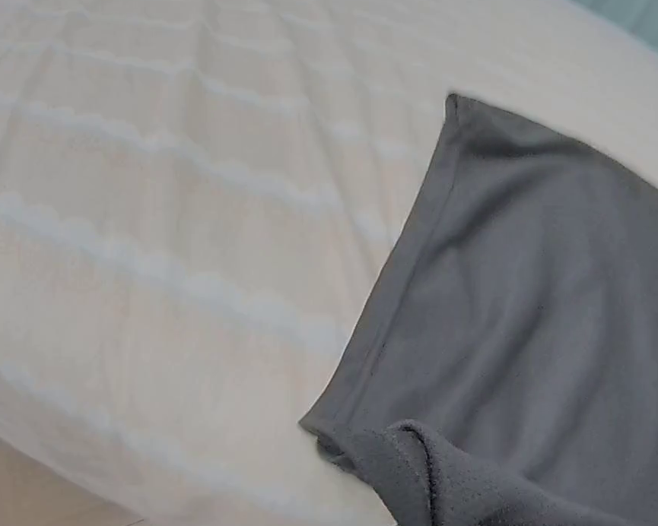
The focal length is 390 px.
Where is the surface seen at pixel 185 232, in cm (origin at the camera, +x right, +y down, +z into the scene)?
(-7.2, -1.6, 20.2)

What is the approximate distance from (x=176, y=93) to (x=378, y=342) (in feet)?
0.742

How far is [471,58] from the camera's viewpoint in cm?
41.0

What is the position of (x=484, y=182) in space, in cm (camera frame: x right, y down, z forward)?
(10.2, -5.7, 25.1)

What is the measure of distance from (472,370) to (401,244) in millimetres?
78

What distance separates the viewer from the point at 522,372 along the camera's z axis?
17.5cm

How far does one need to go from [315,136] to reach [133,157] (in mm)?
112

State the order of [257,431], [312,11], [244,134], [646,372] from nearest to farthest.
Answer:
[257,431] < [646,372] < [244,134] < [312,11]

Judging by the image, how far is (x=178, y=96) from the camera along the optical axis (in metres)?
0.272

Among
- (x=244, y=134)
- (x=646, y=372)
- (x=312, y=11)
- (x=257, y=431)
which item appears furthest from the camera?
(x=312, y=11)

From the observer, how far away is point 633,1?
110.7cm

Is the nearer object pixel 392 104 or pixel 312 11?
pixel 392 104

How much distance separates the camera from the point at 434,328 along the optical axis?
0.606 ft

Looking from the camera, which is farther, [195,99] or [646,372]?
[195,99]

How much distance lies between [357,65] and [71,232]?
0.855 ft

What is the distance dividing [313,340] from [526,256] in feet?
0.450

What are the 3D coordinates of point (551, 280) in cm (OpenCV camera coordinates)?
(13.2, 0.7, 21.1)

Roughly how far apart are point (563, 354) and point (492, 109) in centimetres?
22.8

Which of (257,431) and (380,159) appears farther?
(380,159)

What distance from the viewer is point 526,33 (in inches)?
21.25

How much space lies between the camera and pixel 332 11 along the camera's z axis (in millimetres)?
417

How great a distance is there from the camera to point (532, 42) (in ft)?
1.692

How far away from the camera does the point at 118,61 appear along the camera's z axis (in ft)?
0.980
